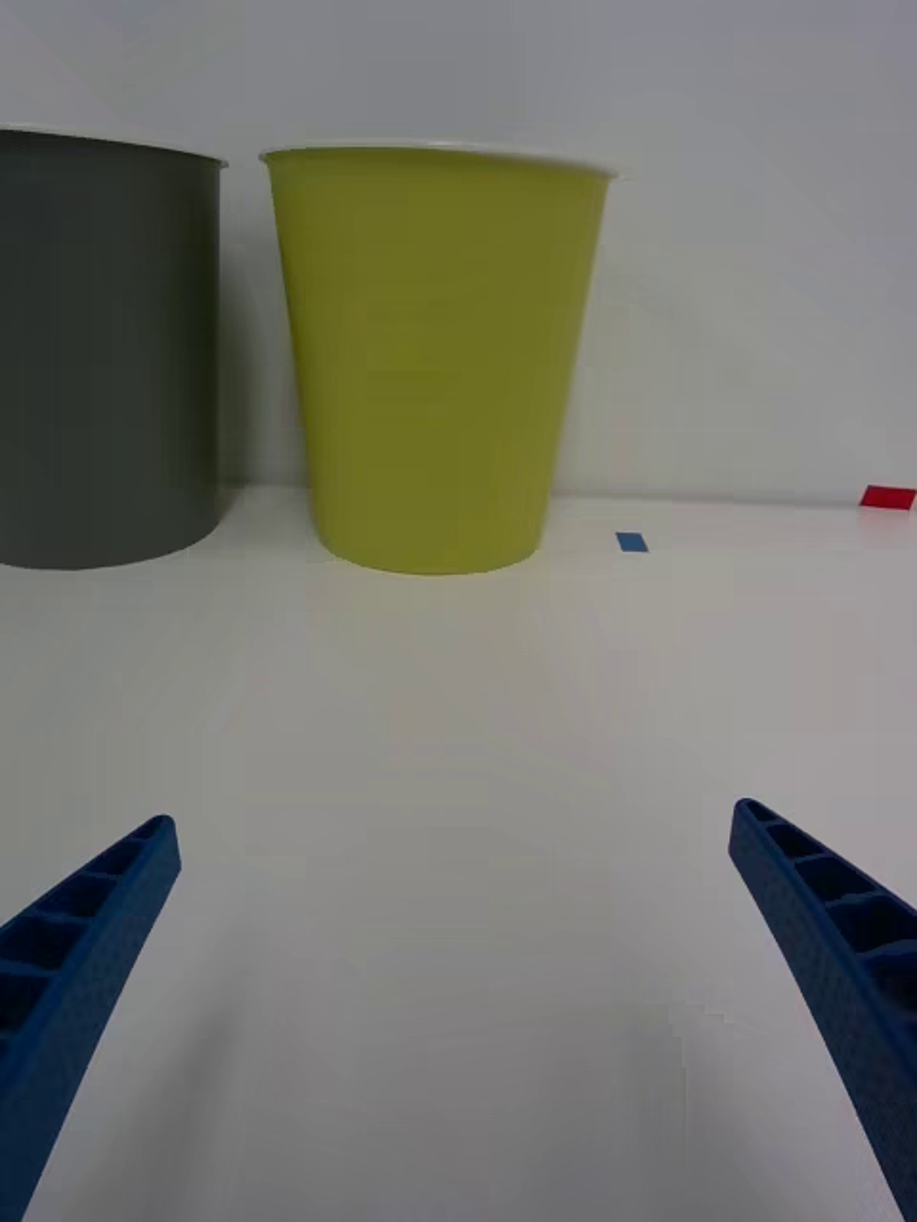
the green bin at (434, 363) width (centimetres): 16.9
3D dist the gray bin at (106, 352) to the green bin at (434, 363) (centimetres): 17.8
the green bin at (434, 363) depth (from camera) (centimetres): 40.5
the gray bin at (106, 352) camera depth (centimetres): 40.2
